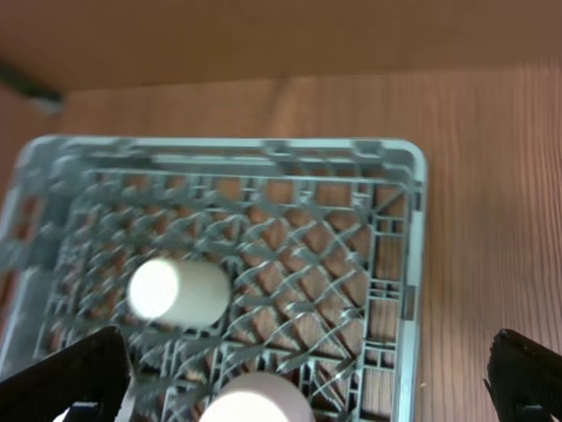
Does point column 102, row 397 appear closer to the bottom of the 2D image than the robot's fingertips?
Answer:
Yes.
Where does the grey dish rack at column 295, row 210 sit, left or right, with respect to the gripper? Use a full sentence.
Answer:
Aligning the TCP with the grey dish rack at column 295, row 210 requires a shift to the left.
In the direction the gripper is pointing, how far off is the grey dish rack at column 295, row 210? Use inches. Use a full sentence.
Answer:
The along-axis distance from the fingertips to the grey dish rack at column 295, row 210 works out to 14.1 inches.
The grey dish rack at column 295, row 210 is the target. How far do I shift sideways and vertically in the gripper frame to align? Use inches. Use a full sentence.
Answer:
The alignment correction needed for the grey dish rack at column 295, row 210 in the end effector's frame is 0.7 inches to the left and 5.0 inches down.
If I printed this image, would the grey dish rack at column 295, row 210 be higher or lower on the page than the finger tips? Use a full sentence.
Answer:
The grey dish rack at column 295, row 210 is higher in the image.
